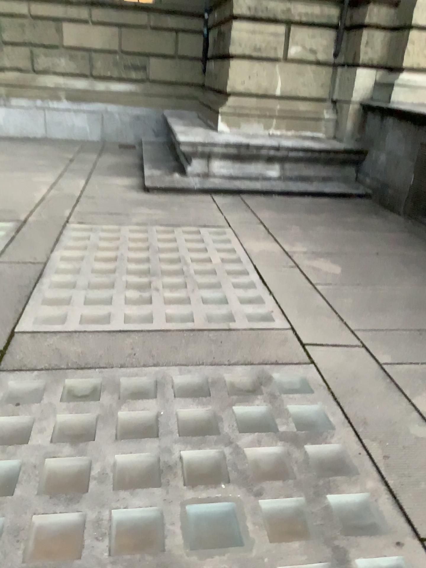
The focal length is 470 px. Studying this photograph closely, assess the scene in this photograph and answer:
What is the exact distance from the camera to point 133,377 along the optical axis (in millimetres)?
2443

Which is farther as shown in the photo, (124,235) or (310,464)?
(124,235)

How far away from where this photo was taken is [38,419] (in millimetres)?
2100

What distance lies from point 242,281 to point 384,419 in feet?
5.59

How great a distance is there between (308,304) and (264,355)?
837 millimetres

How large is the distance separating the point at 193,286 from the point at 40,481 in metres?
1.99

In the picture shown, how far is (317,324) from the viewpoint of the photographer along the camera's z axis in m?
3.14

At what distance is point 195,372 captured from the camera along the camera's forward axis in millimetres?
2521

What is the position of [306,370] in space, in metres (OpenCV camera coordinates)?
(0.52, 0.52, 2.62)

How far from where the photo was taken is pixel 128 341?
276 cm

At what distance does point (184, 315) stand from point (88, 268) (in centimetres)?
107

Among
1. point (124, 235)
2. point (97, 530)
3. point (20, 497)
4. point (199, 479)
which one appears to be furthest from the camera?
point (124, 235)

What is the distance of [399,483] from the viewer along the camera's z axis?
74.6 inches

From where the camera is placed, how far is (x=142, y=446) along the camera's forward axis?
78.9 inches

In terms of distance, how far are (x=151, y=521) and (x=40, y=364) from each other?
1159mm

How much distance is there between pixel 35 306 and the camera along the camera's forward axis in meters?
3.12

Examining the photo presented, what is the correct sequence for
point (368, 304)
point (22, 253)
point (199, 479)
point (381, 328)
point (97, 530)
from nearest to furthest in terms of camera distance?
1. point (97, 530)
2. point (199, 479)
3. point (381, 328)
4. point (368, 304)
5. point (22, 253)

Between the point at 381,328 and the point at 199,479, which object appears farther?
the point at 381,328

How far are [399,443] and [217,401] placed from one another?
85cm

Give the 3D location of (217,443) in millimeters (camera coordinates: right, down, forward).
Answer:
(23, 725, 2053)

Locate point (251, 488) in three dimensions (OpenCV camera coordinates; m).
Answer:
(0.15, 0.82, 1.83)

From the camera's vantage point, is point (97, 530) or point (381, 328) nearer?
point (97, 530)

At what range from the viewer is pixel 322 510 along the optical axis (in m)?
1.75
